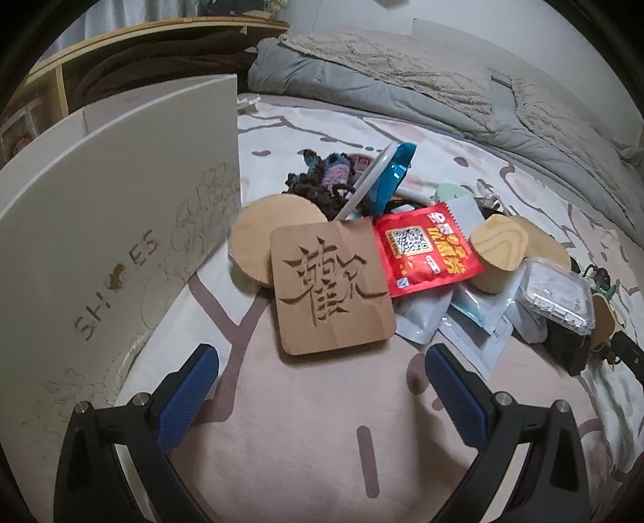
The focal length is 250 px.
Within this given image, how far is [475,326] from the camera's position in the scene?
0.139m

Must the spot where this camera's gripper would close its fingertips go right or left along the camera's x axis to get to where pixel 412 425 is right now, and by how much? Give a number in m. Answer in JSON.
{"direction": "right", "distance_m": 0.047}

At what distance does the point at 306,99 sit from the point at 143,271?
70.5 cm

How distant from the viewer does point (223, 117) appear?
4.72 inches

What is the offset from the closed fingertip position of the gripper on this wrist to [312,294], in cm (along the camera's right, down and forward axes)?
(-0.3, -2.5, 0.2)

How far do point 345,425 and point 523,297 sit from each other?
147mm

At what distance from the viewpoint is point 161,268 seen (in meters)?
0.121

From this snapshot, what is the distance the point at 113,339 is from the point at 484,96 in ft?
2.919

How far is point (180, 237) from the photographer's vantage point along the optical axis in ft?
0.428

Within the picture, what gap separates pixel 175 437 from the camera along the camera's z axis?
0.061 metres

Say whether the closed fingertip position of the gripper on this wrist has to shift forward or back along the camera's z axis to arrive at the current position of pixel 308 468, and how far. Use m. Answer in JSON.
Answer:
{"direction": "back", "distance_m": 0.042}

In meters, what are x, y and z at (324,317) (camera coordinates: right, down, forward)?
(0.003, 0.021, 0.130)

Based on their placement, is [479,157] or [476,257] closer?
[476,257]

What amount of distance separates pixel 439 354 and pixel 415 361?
3.4 cm

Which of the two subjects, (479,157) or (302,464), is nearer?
(302,464)

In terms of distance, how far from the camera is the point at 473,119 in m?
0.481

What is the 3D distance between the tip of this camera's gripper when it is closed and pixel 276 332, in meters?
0.026

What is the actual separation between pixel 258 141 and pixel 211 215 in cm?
23.1

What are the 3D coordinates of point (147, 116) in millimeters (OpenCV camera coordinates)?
(-73, -68, 69)

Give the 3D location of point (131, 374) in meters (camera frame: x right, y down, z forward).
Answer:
(-0.110, 0.058, 0.106)

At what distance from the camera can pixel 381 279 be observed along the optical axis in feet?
0.449

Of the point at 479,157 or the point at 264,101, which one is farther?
the point at 264,101

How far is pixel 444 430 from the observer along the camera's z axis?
3.89 inches

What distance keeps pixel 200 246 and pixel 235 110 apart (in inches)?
3.72

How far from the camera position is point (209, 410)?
103mm

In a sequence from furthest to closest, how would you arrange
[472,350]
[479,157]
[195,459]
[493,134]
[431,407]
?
[493,134], [479,157], [472,350], [431,407], [195,459]

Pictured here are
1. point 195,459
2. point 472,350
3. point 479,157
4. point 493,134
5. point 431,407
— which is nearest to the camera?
point 195,459
